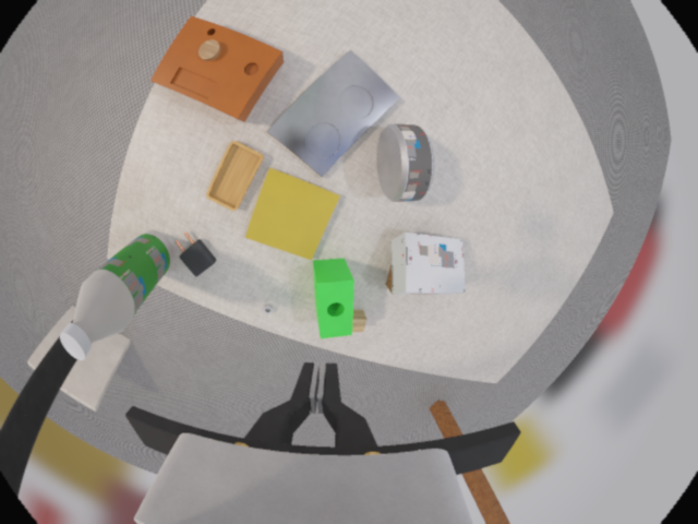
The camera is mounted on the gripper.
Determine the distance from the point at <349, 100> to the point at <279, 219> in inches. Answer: 6 in
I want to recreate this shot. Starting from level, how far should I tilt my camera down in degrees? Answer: 61 degrees
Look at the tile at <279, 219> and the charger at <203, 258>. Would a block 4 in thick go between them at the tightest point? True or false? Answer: false
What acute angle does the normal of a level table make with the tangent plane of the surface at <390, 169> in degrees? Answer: 0 degrees
